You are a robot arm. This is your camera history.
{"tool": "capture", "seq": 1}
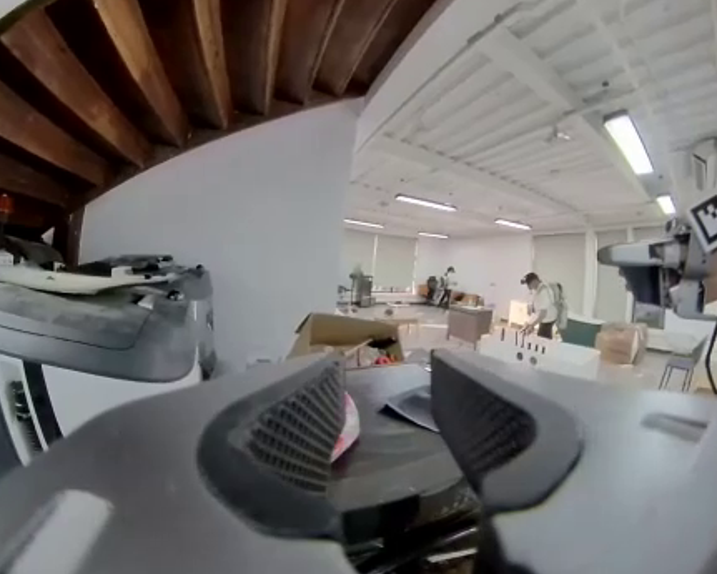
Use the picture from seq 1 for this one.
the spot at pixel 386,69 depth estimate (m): 1.19
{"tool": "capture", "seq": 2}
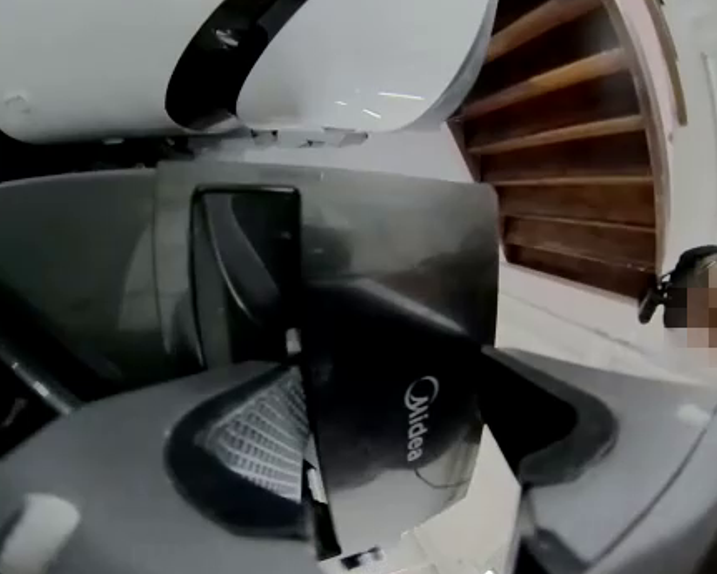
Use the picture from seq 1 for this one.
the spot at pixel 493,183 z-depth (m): 2.90
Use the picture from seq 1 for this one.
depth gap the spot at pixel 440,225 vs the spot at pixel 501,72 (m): 4.13
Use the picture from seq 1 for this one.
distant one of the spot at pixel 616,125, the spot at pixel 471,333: spot at pixel 471,333
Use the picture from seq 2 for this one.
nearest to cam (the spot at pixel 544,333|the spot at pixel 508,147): spot at pixel 508,147
